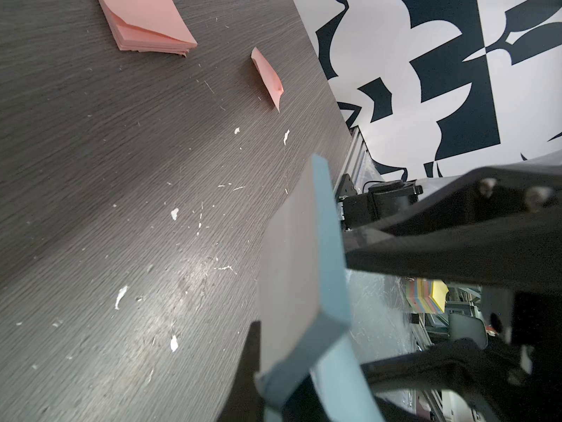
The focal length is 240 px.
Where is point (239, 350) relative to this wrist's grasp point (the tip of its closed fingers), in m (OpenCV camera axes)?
(-0.039, 0.089, 0.152)

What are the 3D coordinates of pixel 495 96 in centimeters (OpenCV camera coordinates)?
(46.8, -23.4, 53.6)

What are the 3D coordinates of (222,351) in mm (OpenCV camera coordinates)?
(-58, 130, 233)

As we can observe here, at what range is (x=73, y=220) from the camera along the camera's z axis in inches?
6.13

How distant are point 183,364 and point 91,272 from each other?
10.5 centimetres

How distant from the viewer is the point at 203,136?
25.4cm

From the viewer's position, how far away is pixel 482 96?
544 millimetres

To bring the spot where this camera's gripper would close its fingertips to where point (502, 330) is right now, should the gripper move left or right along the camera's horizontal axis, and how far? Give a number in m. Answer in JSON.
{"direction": "right", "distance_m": 0.101}

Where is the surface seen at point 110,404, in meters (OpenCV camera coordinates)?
(-0.117, 0.124, 0.159)

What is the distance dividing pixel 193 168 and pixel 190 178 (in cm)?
1.2

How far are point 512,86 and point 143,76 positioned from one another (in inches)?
27.47

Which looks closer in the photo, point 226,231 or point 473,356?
point 473,356

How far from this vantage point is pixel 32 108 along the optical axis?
146 millimetres

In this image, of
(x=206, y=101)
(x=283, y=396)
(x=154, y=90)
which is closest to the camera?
(x=283, y=396)

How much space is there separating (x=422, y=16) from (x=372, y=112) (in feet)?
0.67

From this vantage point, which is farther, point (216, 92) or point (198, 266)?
point (216, 92)

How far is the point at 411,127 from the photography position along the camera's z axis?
0.64 metres

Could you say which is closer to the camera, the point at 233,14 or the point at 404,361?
the point at 404,361

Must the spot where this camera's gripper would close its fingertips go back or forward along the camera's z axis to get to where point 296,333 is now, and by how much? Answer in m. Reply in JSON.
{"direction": "back", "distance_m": 0.041}

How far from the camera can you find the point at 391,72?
1.892ft

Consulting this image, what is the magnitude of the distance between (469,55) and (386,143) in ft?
0.78

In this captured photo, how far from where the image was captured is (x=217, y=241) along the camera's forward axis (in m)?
0.25

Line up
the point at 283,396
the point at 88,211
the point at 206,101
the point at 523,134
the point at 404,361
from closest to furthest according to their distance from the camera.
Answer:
1. the point at 283,396
2. the point at 404,361
3. the point at 88,211
4. the point at 206,101
5. the point at 523,134

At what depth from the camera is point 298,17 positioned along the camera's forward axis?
0.51 meters

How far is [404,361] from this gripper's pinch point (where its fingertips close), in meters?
0.07

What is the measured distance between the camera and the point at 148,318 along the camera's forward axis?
18.4 centimetres

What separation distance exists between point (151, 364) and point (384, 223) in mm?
198
